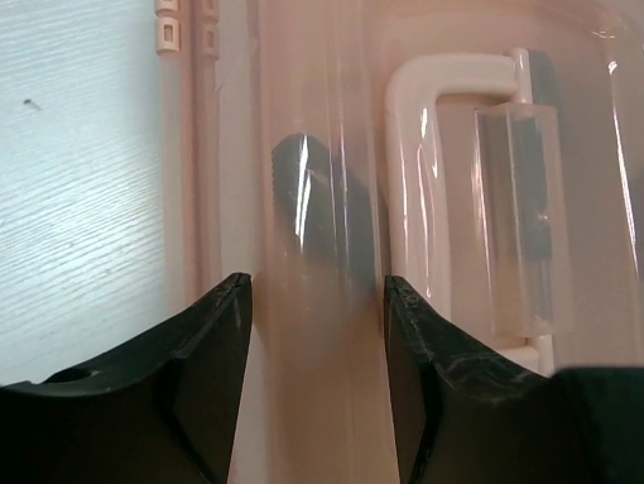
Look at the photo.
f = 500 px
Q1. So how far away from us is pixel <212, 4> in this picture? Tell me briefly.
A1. It's about 17.1 cm away.

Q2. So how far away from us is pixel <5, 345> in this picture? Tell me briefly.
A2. It's about 29.5 cm away.

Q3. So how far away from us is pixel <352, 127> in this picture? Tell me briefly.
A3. It's about 16.9 cm away.

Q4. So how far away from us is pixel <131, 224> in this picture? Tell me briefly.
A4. It's about 32.4 cm away.

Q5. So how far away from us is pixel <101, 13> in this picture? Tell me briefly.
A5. It's about 32.5 cm away.

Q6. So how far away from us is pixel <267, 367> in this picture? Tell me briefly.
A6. It's about 15.8 cm away.

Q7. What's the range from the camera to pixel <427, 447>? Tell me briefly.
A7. Close to 7.8 cm.

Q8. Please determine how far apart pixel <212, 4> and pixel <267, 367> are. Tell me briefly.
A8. Close to 12.4 cm.

